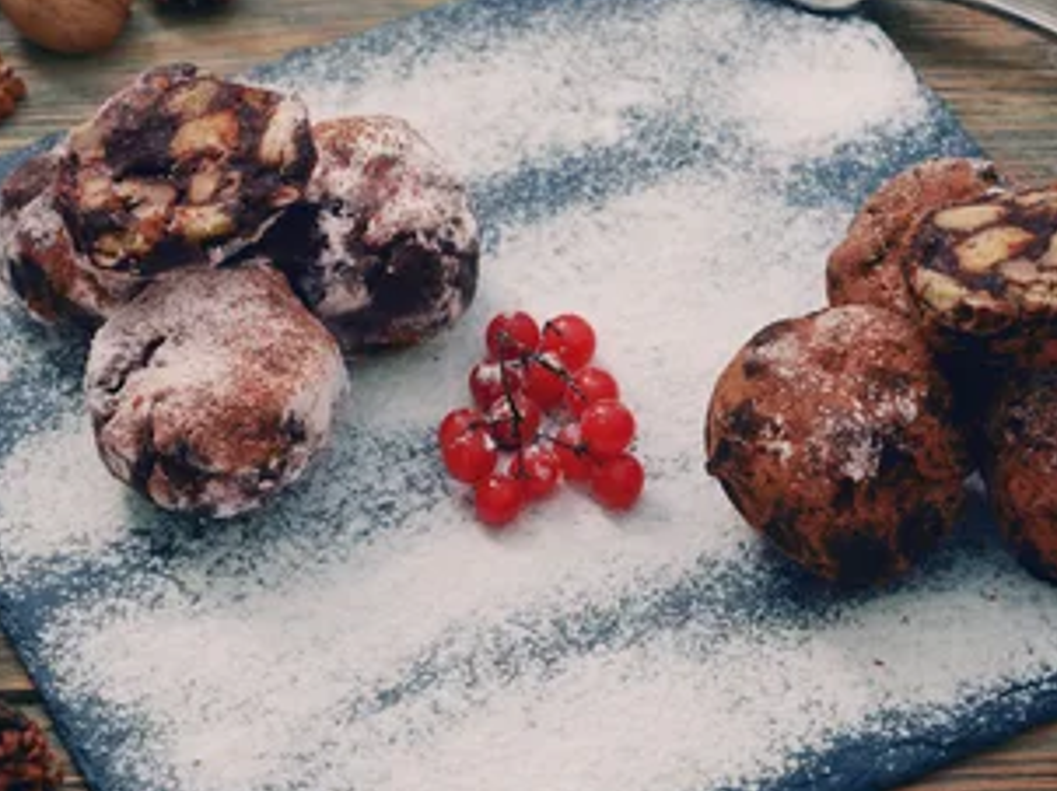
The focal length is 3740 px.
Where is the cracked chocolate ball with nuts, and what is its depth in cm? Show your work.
Location: (841, 442)
Opposite edges: (785, 320), (897, 575)
Size in pixels = sqrt((897 - 785)**2 + (575 - 320)**2) = 279 px
True size ~ 5.2 cm
Depth = focal length * true size / size in pixels = 3740 * 5.2 / 279 = 69.7 cm
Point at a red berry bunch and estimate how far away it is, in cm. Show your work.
Location: (540, 421)
Opposite edges: (537, 502), (547, 320)
Size in pixels = sqrt((547 - 537)**2 + (502 - 320)**2) = 182 px
True size ~ 3.6 cm
Depth = focal length * true size / size in pixels = 3740 * 3.6 / 182 = 74.0 cm
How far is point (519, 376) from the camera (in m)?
0.748
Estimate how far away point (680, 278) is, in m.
0.779
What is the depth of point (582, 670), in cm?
70.9
